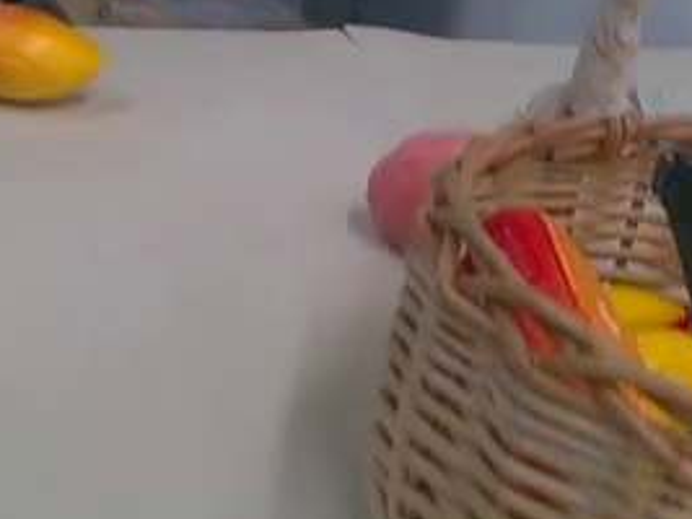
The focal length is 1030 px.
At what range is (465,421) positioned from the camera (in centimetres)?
24.4

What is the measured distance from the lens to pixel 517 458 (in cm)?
22.7

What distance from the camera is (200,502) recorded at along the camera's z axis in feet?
0.97

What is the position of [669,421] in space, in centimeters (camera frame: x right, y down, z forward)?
(6.0, 3.0, 20.3)

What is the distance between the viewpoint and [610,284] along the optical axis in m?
0.36

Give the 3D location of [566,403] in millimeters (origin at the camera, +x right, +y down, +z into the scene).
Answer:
(44, 28, 214)

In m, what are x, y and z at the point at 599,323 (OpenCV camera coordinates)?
(0.061, 0.015, 0.258)

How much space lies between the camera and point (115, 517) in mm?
283

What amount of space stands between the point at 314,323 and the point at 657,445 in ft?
0.65

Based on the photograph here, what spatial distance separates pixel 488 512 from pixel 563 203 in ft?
0.47

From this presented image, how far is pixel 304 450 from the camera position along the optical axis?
32.2 cm

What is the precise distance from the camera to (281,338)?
1.230 ft

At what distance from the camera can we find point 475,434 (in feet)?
0.78

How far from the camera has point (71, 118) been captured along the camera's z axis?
526 mm
